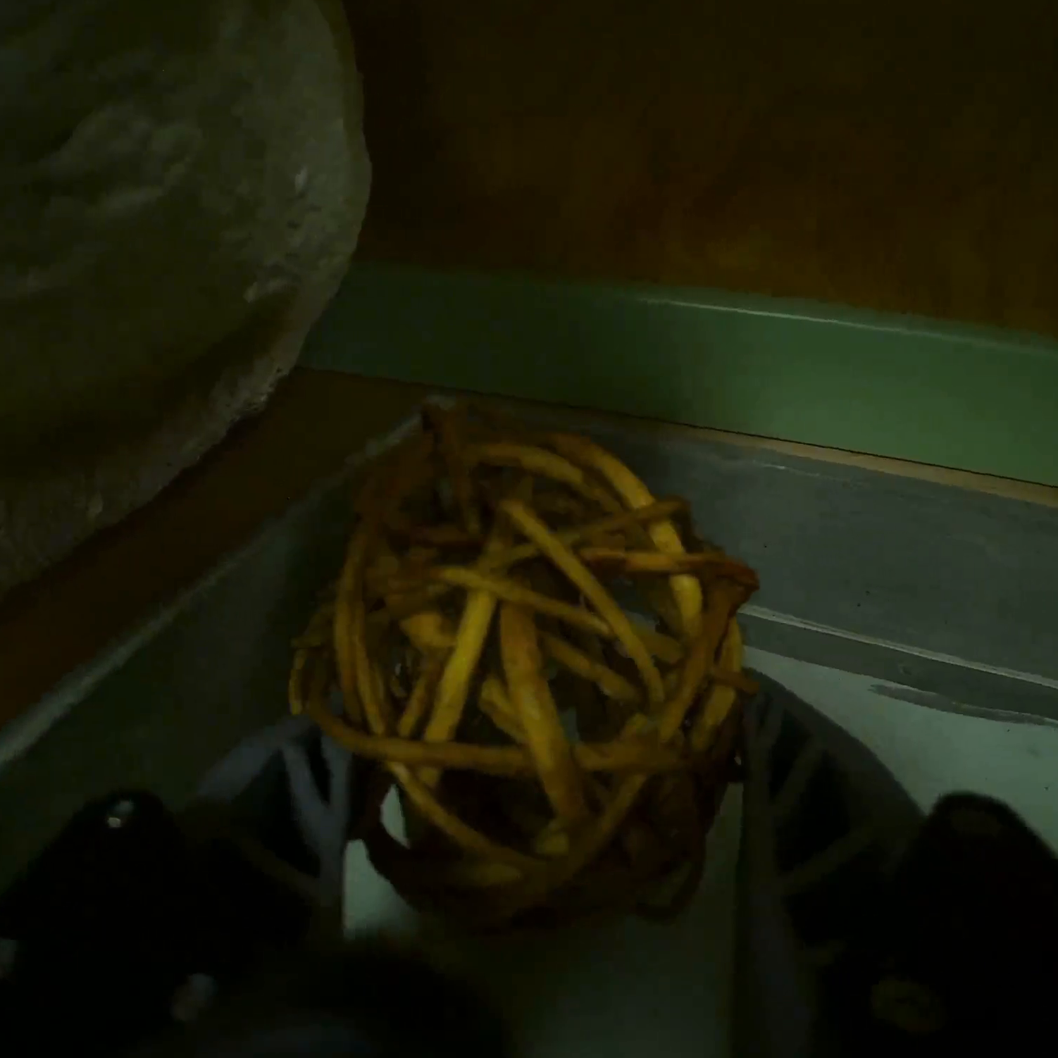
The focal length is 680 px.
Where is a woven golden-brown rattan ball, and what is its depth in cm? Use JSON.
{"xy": [523, 639], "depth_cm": 9.6}
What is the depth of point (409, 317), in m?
0.31
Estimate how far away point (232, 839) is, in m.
0.08
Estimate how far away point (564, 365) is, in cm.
29.2
